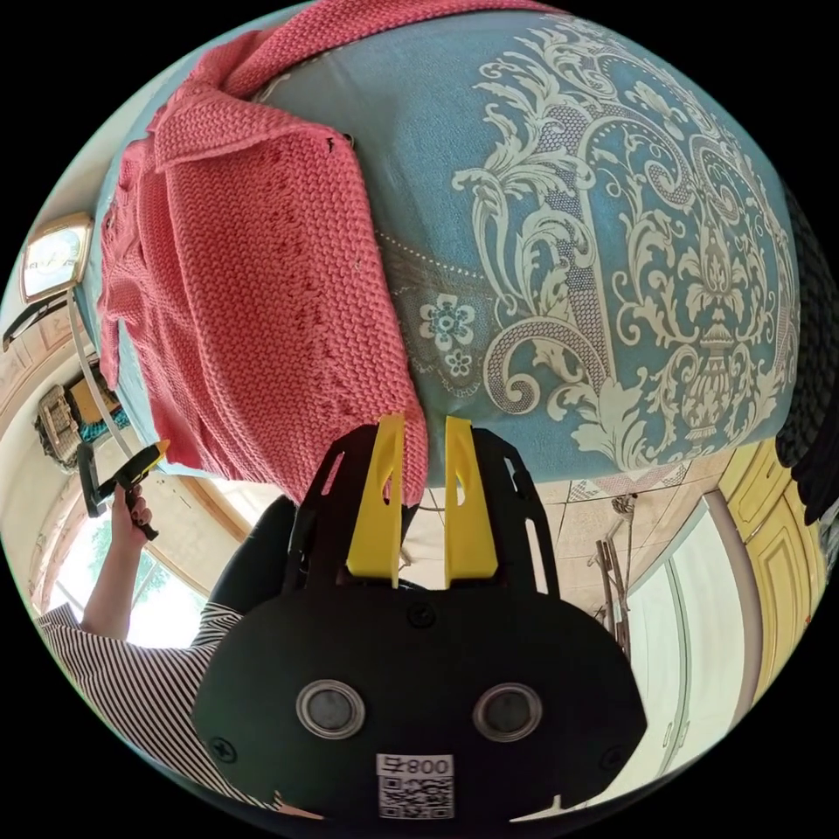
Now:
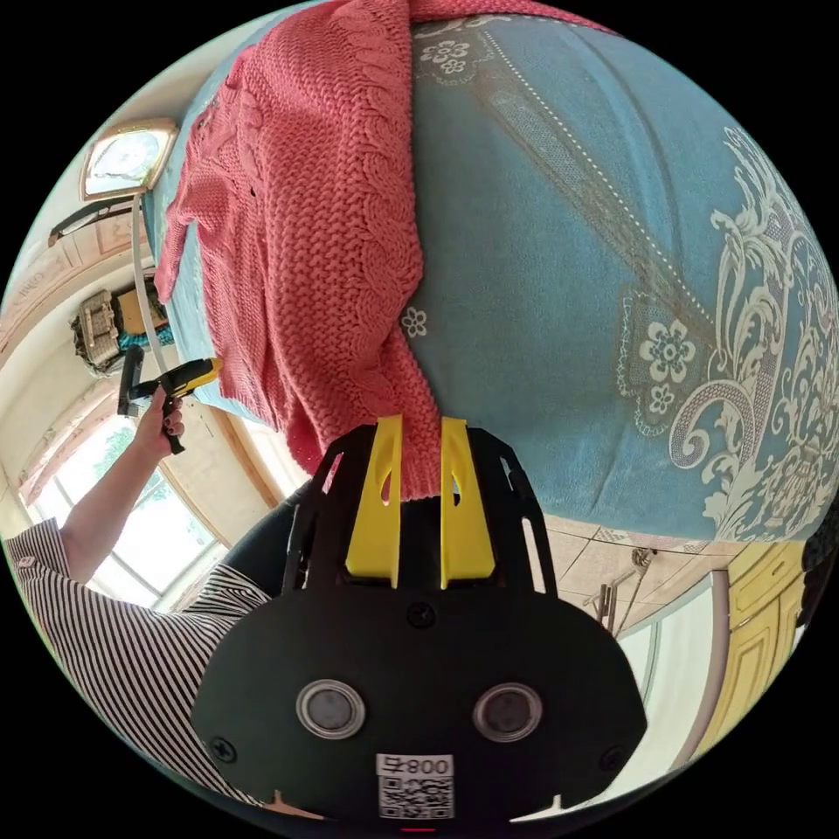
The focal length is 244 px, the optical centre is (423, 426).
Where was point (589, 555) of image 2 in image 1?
[572, 518]
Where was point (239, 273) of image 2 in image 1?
[164, 358]
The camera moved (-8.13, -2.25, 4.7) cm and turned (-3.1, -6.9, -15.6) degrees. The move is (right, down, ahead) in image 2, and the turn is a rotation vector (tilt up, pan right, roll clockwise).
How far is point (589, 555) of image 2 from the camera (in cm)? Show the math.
In image 1: (572, 518)
Lens distortion: too large to triangulate
Depth ≈ 85.9 cm
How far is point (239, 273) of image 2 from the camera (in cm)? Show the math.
In image 1: (164, 358)
Lens distortion: too large to triangulate
Depth ≈ 19.1 cm
